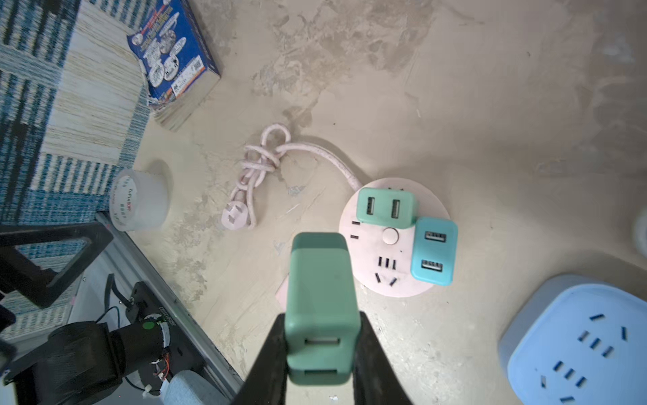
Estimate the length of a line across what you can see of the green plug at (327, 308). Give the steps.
Actual size ≈ 2.5 cm
Endpoints: (286, 308), (358, 308)
Apparent size = 358 - 286 = 72 px
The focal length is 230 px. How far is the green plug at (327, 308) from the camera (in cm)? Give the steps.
Depth = focal length · actual size / apparent size = 230 · 2.5 / 72 = 8.0 cm
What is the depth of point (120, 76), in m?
0.440
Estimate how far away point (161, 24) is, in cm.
38.7
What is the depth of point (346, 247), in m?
0.101
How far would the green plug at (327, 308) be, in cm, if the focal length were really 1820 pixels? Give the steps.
Depth = focal length · actual size / apparent size = 1820 · 2.5 / 72 = 63.2 cm
